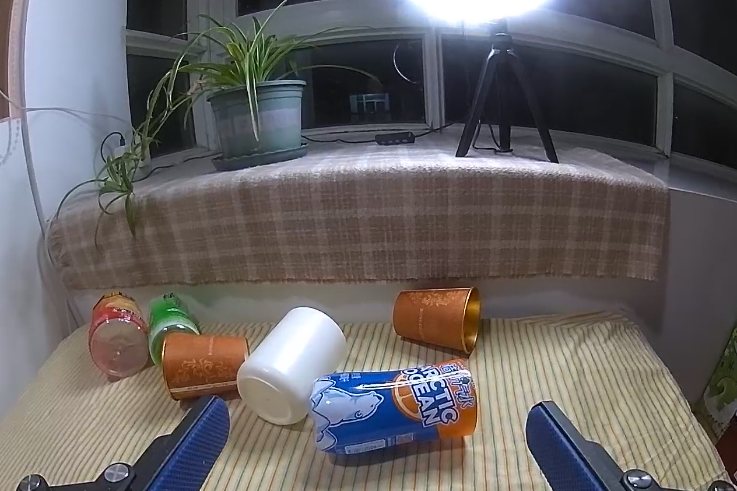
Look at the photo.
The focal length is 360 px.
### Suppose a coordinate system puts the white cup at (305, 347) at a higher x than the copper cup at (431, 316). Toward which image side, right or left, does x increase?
Left

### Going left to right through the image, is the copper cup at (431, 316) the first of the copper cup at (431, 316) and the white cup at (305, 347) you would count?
No

